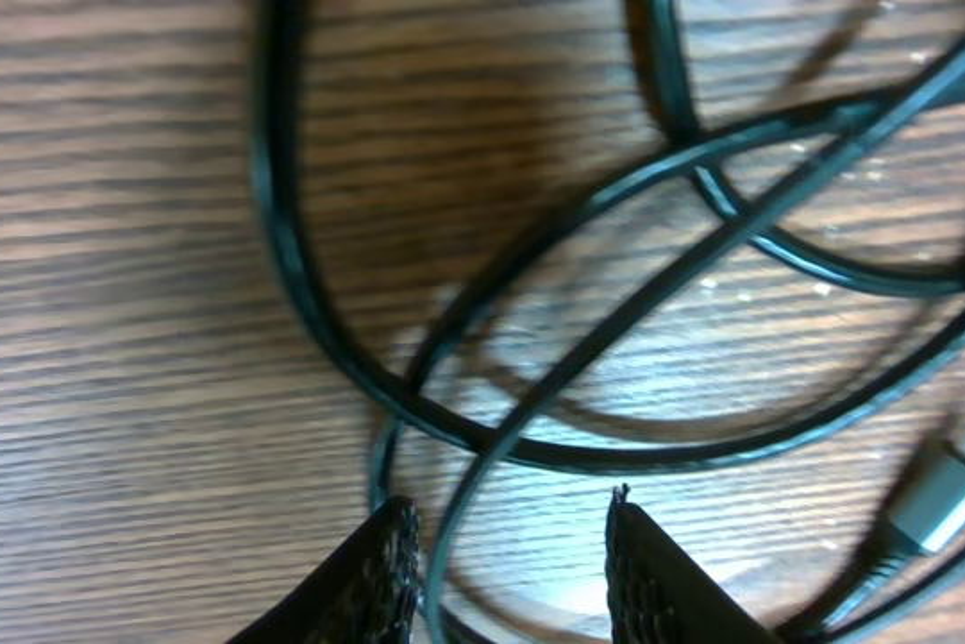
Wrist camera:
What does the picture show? Black cables loop and cross over a brown wood-grain surface, with dark gripper fingers at the bottom edge and part of a connector at the lower right.
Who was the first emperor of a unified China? Qin Shi Huang was the first emperor of a unified China.
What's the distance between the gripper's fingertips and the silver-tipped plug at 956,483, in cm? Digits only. 8.8
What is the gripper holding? Nothing that can be seen
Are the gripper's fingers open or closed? Open
